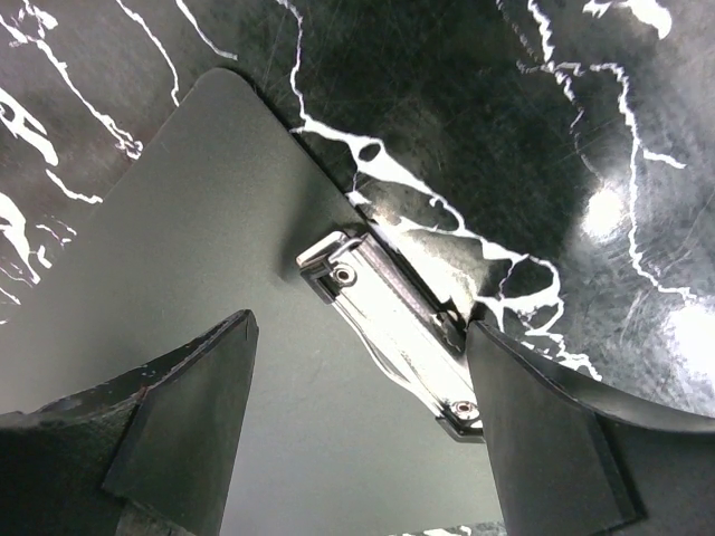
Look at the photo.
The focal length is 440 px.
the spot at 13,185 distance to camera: 0.169 metres.
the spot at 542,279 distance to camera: 0.133 metres.
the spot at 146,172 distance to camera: 0.149 metres.
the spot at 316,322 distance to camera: 0.167 metres.
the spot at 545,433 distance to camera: 0.084 metres.
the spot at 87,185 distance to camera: 0.160 metres.
